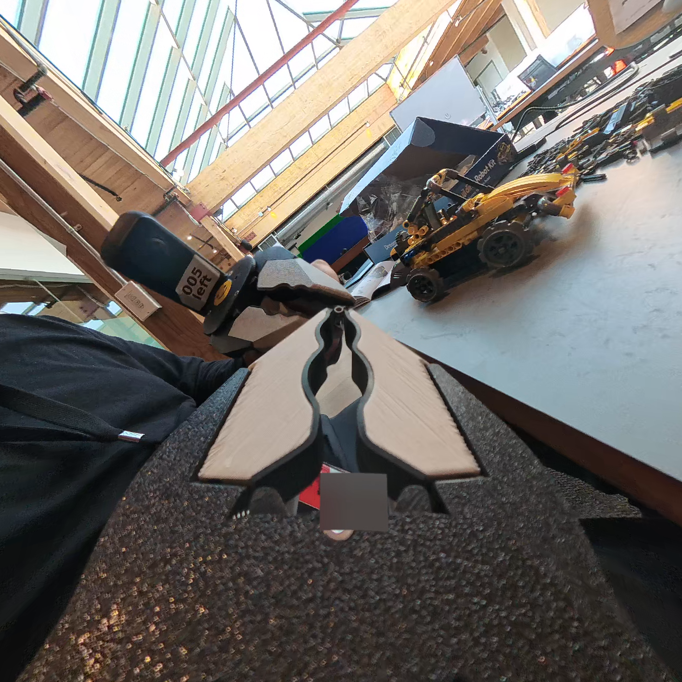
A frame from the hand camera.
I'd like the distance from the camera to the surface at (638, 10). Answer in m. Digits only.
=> 0.378
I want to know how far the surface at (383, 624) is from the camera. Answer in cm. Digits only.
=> 4.1
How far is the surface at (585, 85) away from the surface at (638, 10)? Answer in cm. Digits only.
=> 220.1
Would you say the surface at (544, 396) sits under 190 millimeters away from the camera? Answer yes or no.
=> Yes.
